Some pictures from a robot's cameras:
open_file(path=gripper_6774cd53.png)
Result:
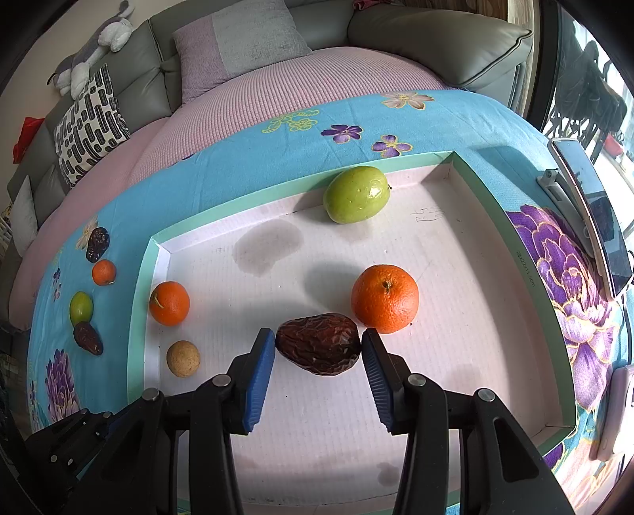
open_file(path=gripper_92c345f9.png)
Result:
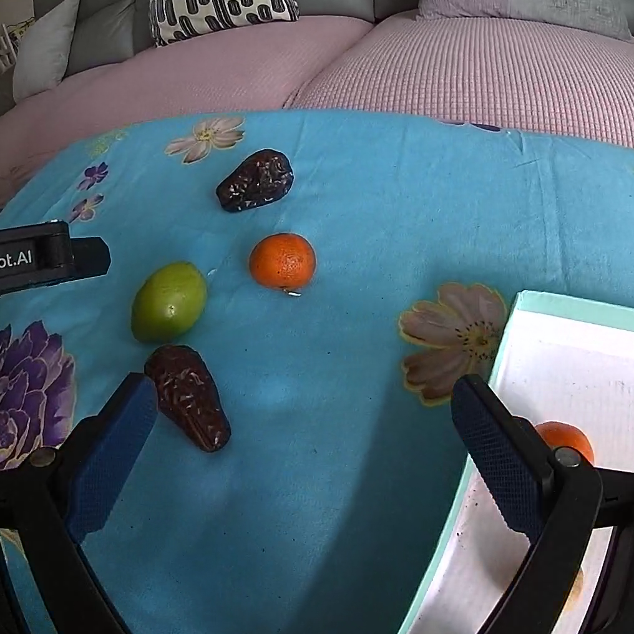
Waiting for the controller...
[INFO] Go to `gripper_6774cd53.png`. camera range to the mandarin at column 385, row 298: 12 centimetres.
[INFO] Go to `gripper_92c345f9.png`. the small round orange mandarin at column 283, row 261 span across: 4 centimetres.
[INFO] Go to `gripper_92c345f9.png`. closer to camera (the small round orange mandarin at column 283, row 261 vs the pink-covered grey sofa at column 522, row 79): The small round orange mandarin.
